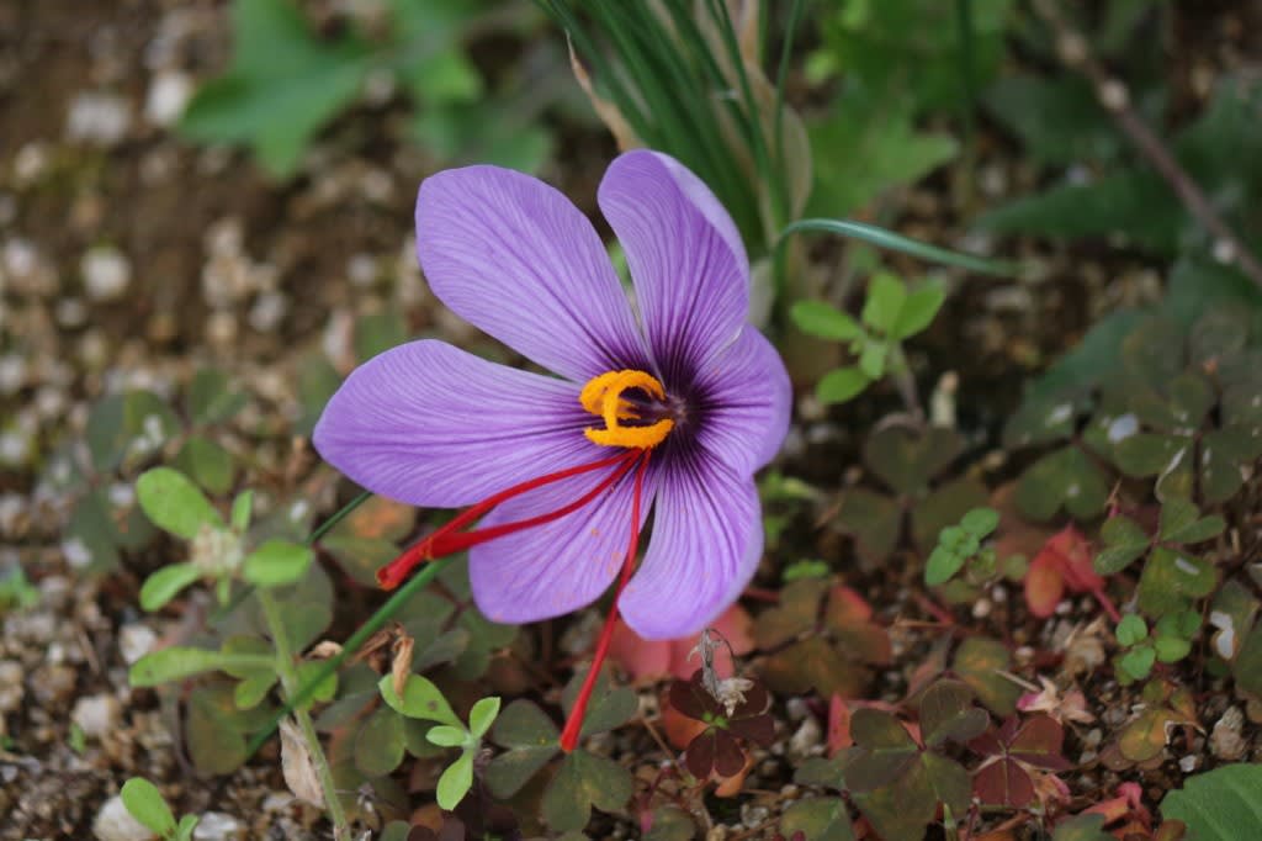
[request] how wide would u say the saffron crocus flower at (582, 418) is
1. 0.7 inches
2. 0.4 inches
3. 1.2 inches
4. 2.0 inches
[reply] 4. 2.0 inches
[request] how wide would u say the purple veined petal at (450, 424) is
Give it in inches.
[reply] 0.6 inches.
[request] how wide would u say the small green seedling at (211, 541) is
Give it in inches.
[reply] 0.6 inches.
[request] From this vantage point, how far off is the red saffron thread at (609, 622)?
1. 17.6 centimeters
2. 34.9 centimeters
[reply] 1. 17.6 centimeters
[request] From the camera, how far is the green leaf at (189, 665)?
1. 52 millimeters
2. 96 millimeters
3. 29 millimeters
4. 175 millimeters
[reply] 4. 175 millimeters
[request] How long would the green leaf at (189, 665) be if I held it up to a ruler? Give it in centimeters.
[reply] 1.2 centimeters.
